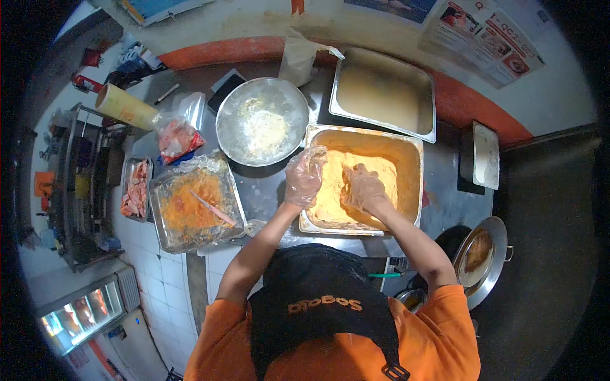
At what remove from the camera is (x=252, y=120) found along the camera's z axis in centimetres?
59.0

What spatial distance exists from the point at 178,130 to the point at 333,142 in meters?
0.518

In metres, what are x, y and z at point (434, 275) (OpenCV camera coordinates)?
(0.266, 0.181, 0.331)

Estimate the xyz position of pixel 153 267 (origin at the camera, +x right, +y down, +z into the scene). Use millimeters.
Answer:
(-1579, 755, 1355)

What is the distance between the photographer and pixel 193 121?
1.839 ft

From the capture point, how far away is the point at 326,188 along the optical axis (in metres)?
0.594

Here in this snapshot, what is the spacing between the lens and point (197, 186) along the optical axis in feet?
1.927

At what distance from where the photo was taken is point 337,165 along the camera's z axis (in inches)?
23.48

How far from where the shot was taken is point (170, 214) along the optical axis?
0.575 meters

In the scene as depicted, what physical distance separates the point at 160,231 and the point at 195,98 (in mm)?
505

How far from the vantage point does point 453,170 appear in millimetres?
852

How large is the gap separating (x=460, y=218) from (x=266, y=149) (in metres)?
1.048

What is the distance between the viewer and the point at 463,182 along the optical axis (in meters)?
0.842

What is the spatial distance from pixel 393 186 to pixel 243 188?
1.587ft

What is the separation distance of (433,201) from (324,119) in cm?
68.9

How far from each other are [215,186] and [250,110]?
0.274 meters

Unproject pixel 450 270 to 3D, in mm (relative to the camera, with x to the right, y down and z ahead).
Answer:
(309, 175, 323)

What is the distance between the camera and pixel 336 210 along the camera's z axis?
0.573 meters
